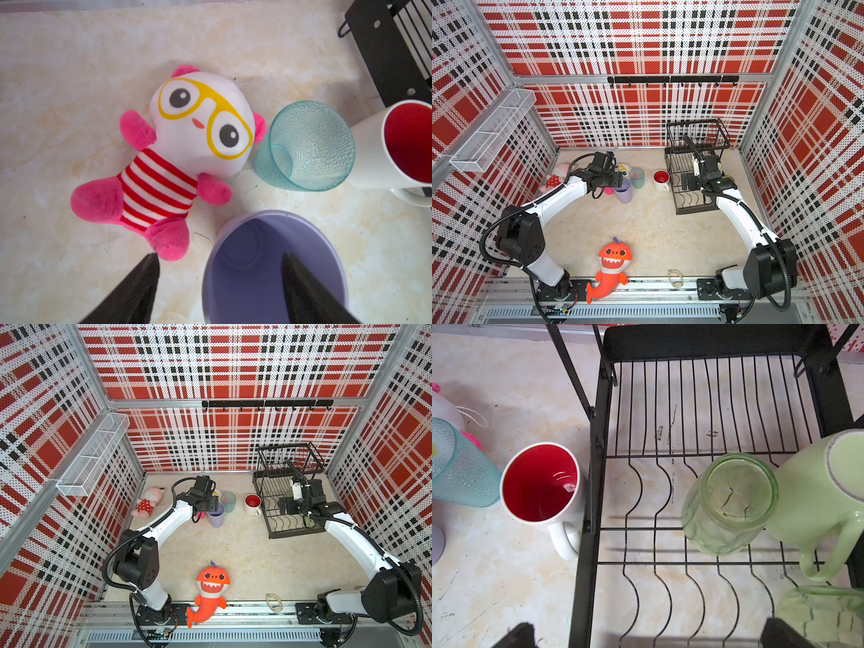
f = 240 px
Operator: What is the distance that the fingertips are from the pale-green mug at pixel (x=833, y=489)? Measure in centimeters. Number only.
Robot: 17.1
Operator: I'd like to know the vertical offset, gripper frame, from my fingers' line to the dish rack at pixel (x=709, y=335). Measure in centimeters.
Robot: up by 13.8
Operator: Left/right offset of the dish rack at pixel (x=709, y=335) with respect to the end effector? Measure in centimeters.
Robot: right by 8.0
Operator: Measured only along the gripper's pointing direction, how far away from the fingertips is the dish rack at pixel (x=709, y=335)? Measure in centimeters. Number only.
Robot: 31.6
